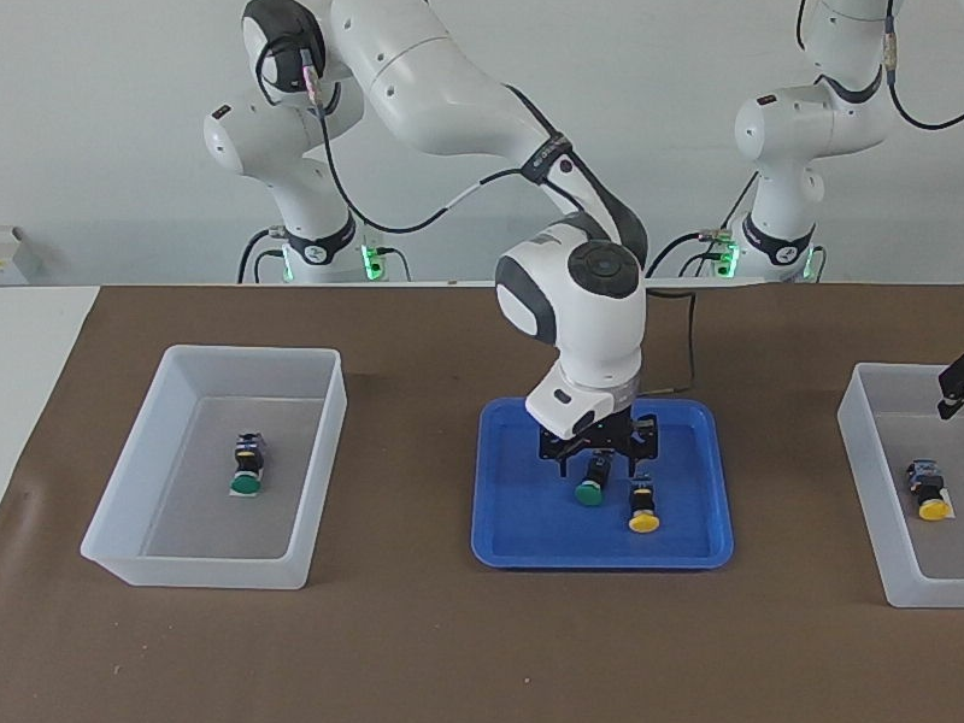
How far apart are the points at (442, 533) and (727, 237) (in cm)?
83.0
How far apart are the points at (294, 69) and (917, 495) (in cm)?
92.6
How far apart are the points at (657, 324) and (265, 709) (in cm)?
78.5
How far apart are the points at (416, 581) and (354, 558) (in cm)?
8.7
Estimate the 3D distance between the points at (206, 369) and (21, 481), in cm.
27.9
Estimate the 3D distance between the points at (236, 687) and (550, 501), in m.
0.44
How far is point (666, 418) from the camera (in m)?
1.08
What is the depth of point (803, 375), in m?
1.13
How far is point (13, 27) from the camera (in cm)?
146.8
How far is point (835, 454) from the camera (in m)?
1.05
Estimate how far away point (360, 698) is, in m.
0.84
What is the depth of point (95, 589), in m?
0.91
